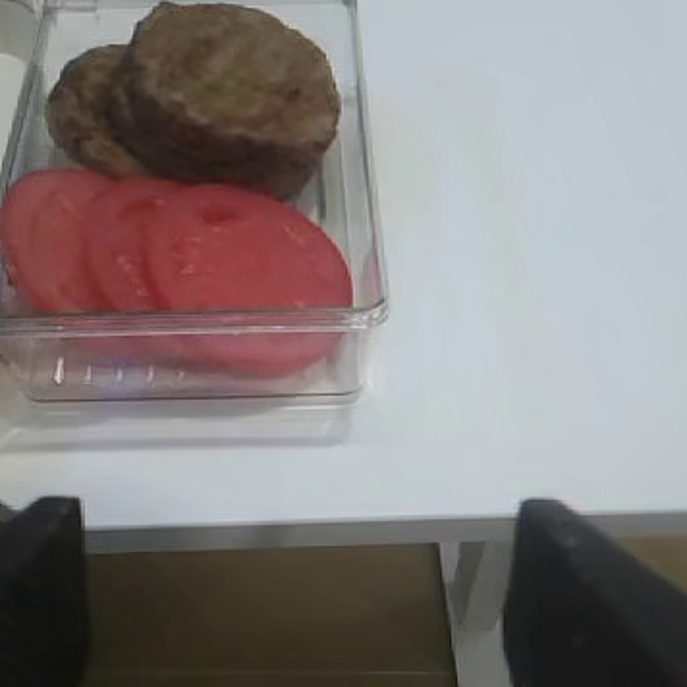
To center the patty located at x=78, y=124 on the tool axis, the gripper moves 8cm to the left and 2cm up.
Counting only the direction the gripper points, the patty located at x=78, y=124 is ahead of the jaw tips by 27cm.
